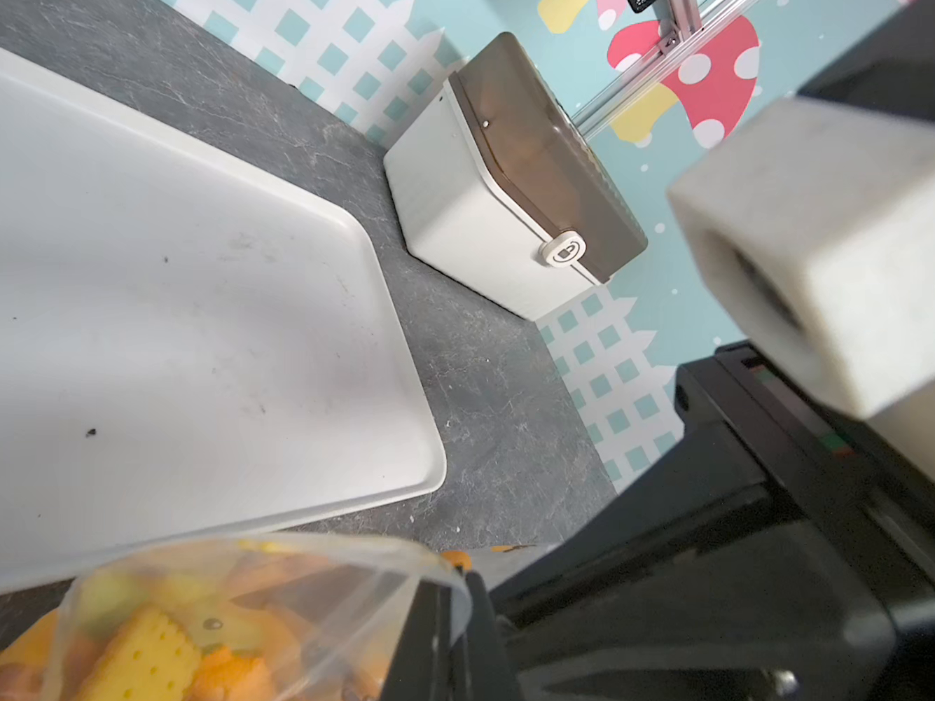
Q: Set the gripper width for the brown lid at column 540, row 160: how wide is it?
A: Best guess: 94 mm.
